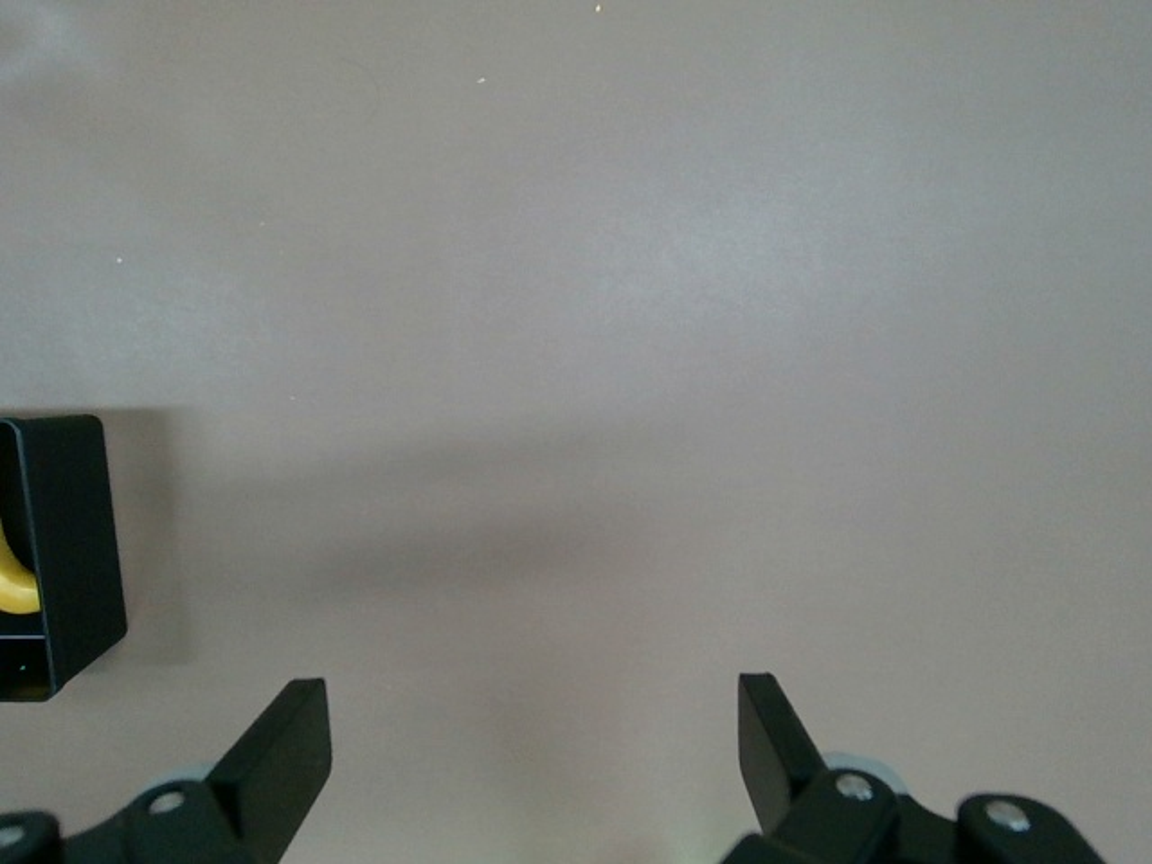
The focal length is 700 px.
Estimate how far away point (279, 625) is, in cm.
66.9
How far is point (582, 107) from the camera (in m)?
0.58
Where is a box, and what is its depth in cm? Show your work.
Position in the image: (63, 542)
Edges: (63, 416), (63, 684)
Size in the image = 684 - 416 = 268 px
Physical size ≈ 23.1 cm
Depth = focal length · physical size / size in the image = 700 · 23.1 / 268 = 60.3 cm
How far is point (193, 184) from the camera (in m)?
0.61
